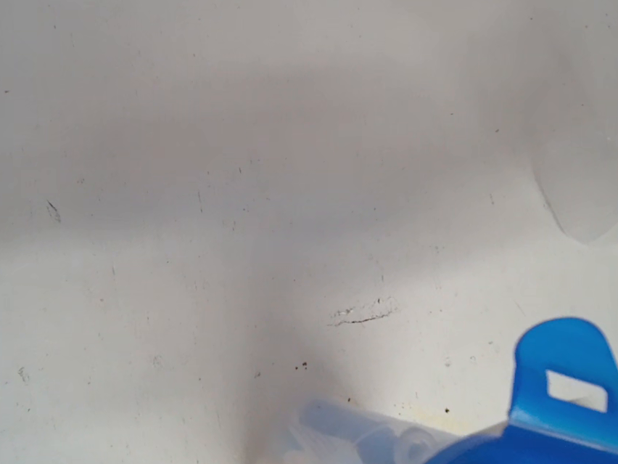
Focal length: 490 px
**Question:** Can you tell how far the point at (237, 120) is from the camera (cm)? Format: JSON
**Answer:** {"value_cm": 25.1}

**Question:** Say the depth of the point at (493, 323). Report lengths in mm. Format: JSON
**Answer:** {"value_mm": 279}

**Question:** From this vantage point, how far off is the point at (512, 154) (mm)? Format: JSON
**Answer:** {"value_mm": 303}

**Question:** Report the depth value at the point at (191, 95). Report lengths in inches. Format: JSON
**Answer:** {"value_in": 9.6}

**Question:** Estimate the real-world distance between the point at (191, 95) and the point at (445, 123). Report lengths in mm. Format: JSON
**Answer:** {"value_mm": 143}

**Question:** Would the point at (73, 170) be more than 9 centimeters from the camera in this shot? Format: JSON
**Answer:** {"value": true}

